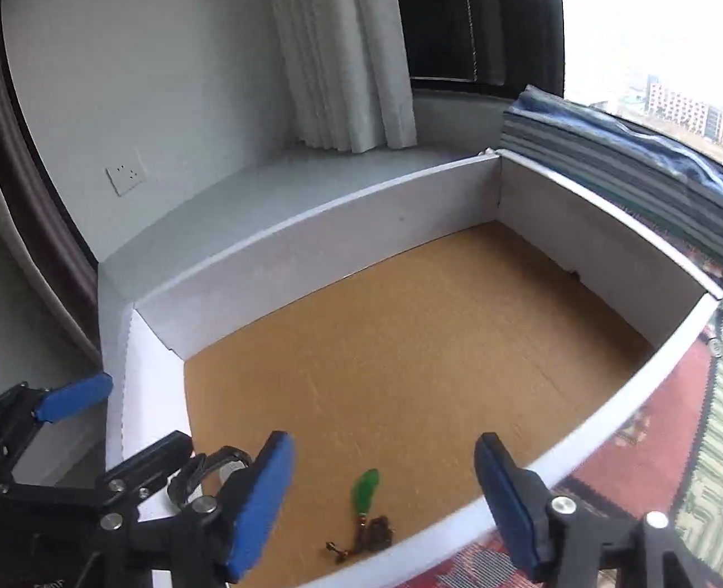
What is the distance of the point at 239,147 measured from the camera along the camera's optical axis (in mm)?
855

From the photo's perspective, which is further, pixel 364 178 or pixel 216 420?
pixel 364 178

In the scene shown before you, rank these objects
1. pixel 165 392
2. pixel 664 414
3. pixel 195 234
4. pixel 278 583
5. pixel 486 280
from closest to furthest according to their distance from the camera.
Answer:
1. pixel 278 583
2. pixel 664 414
3. pixel 165 392
4. pixel 486 280
5. pixel 195 234

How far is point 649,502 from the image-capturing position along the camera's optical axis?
15.7cm

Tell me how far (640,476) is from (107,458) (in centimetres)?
40.9

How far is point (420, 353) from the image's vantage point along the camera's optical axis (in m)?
0.310

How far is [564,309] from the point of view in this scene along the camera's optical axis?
1.035ft

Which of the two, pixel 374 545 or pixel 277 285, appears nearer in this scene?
pixel 374 545

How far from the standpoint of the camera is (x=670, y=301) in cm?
22.1

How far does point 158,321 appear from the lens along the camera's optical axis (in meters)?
0.324

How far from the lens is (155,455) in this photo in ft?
0.387

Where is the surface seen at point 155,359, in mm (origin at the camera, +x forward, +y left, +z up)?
(301, 212, -59)

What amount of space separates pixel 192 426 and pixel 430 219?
0.357 meters

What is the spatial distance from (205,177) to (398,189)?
69.0 centimetres

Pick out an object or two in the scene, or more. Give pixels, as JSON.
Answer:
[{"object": "dark beaded cord", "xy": [366, 492]}]

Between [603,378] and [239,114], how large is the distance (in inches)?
38.21

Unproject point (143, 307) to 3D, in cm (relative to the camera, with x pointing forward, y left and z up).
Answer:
(30.5, 22.7, -0.6)

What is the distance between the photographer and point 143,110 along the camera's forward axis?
2.079 ft
